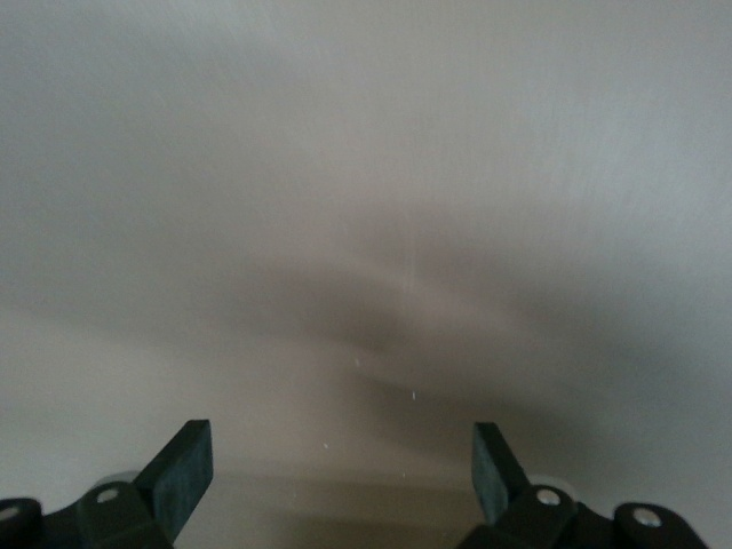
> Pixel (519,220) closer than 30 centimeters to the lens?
Yes.
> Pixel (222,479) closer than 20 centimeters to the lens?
No.
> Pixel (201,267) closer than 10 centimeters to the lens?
No.
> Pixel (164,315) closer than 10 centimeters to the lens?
No.
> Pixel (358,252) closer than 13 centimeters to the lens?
No.
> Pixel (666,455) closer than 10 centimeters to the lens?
No.
